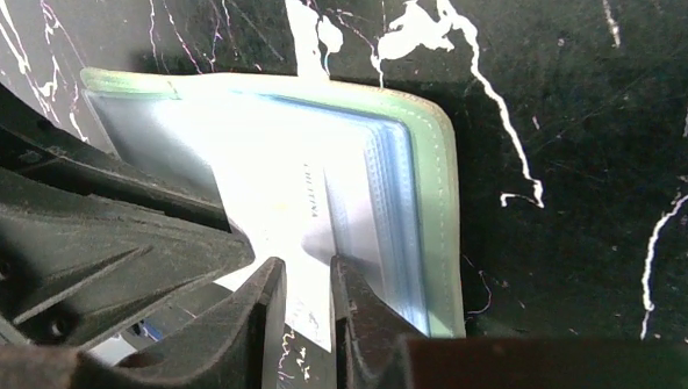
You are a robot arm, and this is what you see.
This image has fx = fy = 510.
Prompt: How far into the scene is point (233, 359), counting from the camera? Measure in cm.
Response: 7.9 cm

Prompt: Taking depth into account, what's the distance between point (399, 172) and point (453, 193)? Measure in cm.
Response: 1.4 cm

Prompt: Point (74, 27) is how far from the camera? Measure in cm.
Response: 20.4 cm

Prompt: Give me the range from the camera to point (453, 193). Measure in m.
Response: 0.122 m

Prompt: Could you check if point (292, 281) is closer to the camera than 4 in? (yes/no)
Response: No

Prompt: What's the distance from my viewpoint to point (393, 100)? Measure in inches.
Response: 4.7 in

